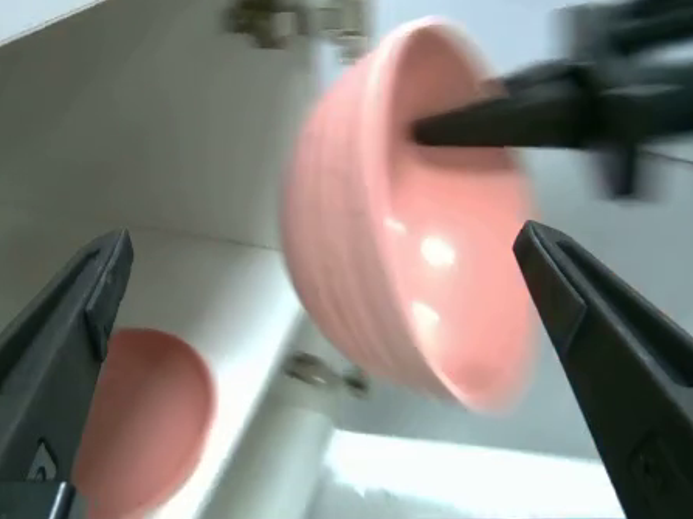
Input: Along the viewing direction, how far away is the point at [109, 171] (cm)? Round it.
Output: Approximately 49 centimeters.
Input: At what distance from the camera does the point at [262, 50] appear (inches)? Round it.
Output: 15 inches.
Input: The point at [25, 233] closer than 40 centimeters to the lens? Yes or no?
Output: No
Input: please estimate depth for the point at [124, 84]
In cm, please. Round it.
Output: I'd say 43 centimeters.
